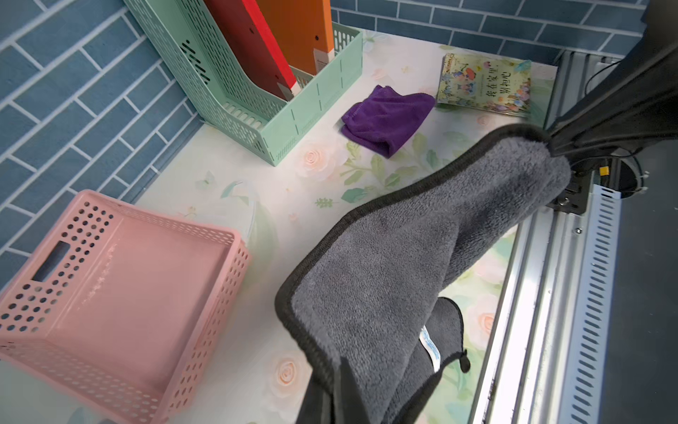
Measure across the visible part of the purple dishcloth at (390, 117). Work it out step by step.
Real size ≈ 12.7 cm
Edges: (368, 96), (410, 136)
Size in pixels = √((410 − 368)² + (136 − 96)²) = 58 px
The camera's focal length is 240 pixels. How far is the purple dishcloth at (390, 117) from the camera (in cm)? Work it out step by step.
Distance = focal length × real size / size in pixels = 240 × 12.7 / 58 = 52.6 cm
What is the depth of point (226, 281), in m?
0.35
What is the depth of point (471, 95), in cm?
51.8
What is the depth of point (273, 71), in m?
0.42
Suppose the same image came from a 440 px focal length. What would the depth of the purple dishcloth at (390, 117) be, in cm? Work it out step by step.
Distance = focal length × real size / size in pixels = 440 × 12.7 / 58 = 96.3 cm
